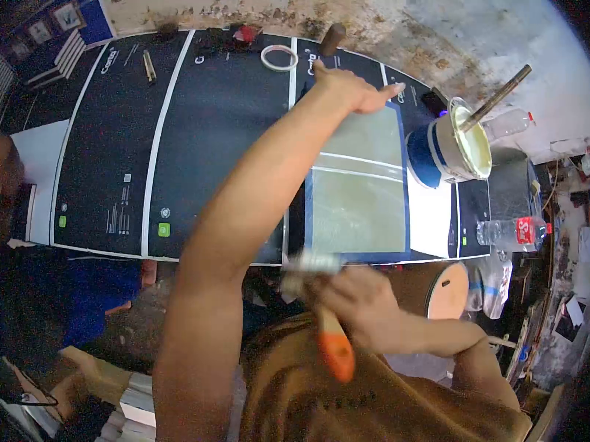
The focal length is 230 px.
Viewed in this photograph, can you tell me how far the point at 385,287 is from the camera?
0.718ft

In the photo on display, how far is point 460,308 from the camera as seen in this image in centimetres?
95.6

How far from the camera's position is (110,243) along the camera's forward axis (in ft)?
1.146

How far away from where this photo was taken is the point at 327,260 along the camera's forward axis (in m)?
0.328

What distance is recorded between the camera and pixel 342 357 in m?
0.202

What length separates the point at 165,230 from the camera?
380 millimetres

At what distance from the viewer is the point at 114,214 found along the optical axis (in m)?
0.356
